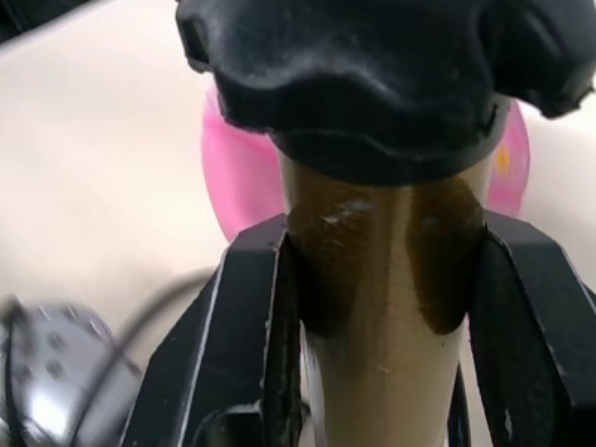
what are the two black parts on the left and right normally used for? gripping objects
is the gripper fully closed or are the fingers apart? fingers apart
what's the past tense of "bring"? brought
If I drew a straight line from the spot at (x=386, y=6) to the gold tube at (x=386, y=334), how long would it be? No need to be exact. Spell it out. five centimetres
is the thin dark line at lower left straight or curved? curved
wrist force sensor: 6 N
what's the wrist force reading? 6 N
